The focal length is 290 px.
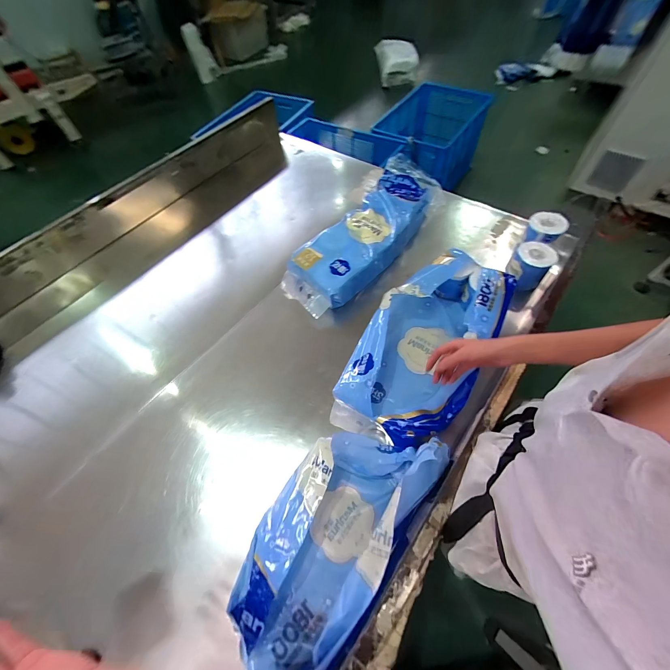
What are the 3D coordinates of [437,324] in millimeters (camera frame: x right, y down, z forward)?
(305, -31, 877)

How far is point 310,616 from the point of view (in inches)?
22.65

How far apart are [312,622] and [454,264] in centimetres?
88.9

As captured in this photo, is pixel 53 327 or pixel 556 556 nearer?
pixel 556 556

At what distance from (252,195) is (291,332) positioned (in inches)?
25.51

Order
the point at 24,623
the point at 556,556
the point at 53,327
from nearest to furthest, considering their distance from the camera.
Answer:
the point at 556,556
the point at 24,623
the point at 53,327

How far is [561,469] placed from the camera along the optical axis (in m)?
0.24

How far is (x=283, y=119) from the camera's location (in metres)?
2.09

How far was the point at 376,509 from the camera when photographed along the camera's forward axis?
2.113ft

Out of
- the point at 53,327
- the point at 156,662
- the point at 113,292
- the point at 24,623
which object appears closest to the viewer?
the point at 156,662

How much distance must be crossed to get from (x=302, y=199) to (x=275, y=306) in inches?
21.50

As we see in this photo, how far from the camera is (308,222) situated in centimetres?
122.4

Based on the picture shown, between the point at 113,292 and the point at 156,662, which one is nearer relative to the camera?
the point at 156,662

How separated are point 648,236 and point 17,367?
10.312 ft

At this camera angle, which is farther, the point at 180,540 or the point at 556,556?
the point at 180,540

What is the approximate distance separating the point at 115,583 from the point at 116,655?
114mm

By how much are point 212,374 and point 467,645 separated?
1297 millimetres

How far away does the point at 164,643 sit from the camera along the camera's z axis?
0.56m

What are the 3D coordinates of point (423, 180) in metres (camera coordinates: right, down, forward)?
(0.330, -0.574, 1.095)

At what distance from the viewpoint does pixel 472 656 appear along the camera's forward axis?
1020mm

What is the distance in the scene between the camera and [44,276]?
1.05 metres

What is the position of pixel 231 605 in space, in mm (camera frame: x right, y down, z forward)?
(-205, 538, 583)

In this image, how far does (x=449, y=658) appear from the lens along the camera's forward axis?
1.01m
